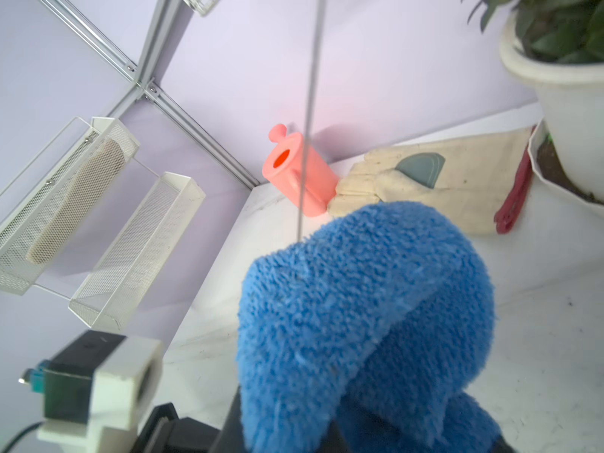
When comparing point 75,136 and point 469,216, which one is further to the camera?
point 75,136

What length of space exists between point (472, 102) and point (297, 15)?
27.2cm

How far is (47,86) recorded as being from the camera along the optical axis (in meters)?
0.483

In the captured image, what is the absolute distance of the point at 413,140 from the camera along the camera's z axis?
42.1 cm

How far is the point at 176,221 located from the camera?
533 mm

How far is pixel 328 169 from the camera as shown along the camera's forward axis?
46.3 centimetres

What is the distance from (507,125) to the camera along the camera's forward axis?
0.326 m

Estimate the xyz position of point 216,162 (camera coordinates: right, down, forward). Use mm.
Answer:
(-263, -182, 742)

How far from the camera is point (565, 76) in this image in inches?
5.98

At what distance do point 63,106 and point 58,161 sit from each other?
0.387 ft

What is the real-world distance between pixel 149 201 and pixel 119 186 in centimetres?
7.2

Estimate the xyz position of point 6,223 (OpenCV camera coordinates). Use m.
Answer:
(-0.573, -0.005, 0.433)

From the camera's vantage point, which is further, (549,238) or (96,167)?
(96,167)

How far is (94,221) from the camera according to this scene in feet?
1.744

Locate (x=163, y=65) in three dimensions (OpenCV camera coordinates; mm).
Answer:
(-320, -346, 546)

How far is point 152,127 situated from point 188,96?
0.127m

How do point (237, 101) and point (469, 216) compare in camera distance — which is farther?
point (237, 101)

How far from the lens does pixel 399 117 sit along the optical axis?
0.434 meters

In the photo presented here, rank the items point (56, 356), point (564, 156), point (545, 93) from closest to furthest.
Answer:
point (56, 356), point (545, 93), point (564, 156)

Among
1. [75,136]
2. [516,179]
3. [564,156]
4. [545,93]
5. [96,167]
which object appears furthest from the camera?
[75,136]

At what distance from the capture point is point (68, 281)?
1.641 feet

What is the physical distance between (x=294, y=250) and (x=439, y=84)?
401 millimetres
